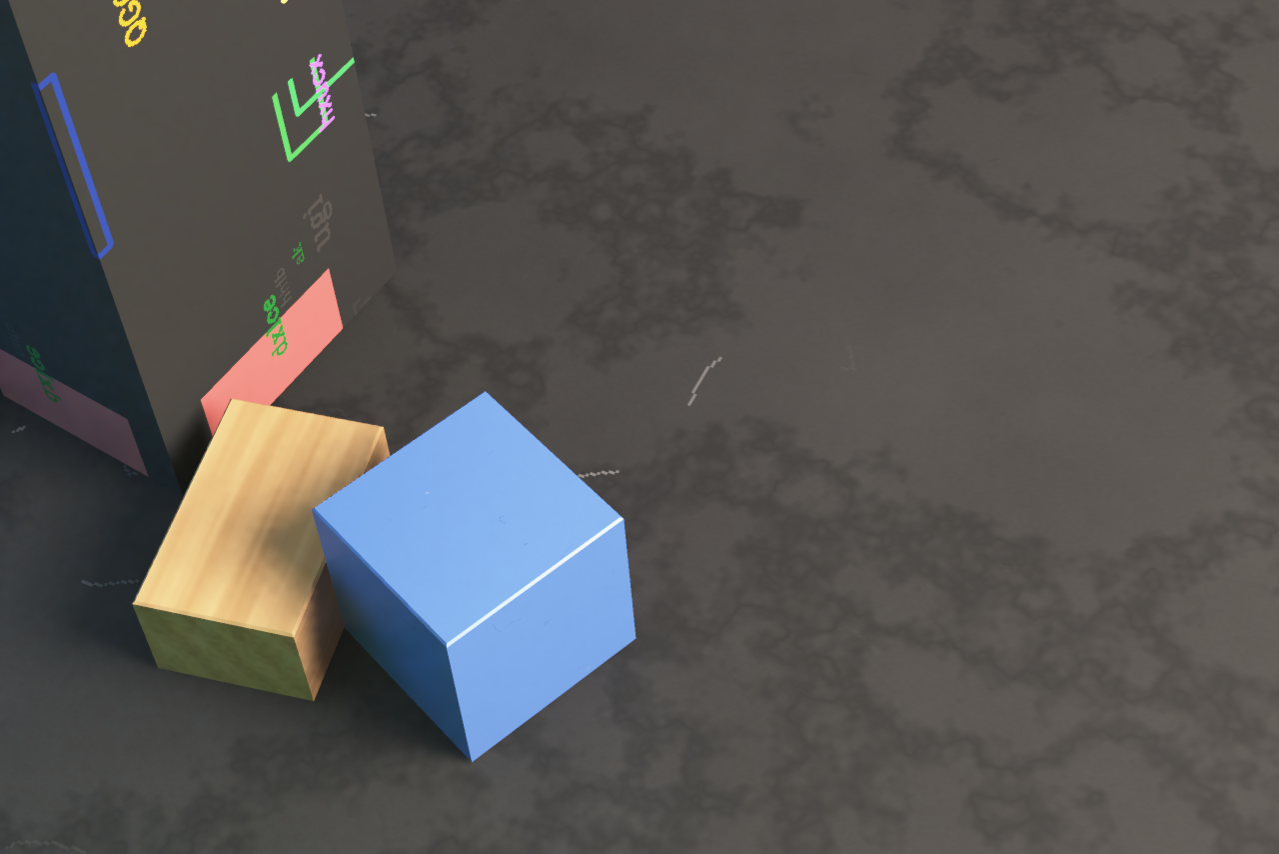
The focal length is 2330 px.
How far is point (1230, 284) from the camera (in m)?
0.513
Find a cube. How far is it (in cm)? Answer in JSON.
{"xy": [479, 573], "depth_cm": 42.6}
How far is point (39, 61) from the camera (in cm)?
39.6
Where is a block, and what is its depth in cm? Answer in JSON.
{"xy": [255, 552], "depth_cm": 45.3}
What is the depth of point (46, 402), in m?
0.499
